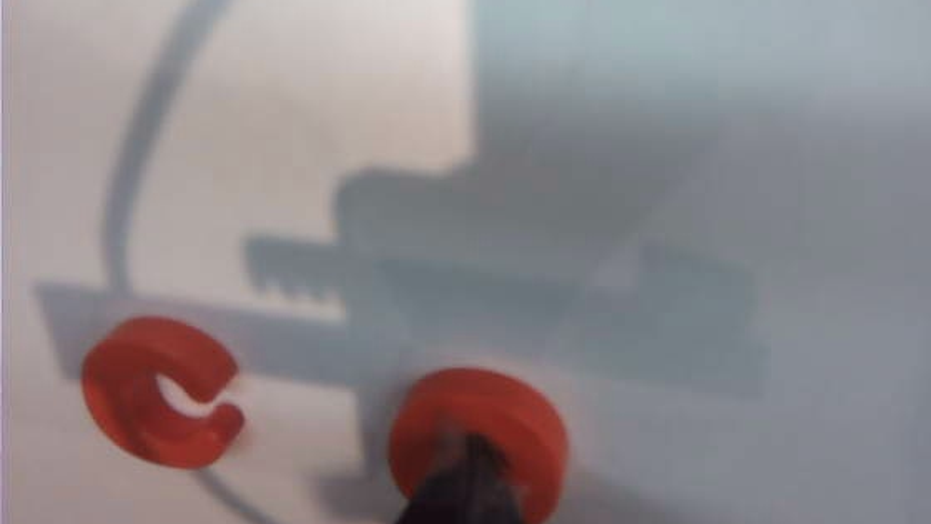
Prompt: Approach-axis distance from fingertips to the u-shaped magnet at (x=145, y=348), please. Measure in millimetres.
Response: 7 mm.

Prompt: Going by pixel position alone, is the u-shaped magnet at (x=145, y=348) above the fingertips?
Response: Yes.

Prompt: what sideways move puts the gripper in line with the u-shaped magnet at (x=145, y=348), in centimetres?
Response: Left 4.2 cm.

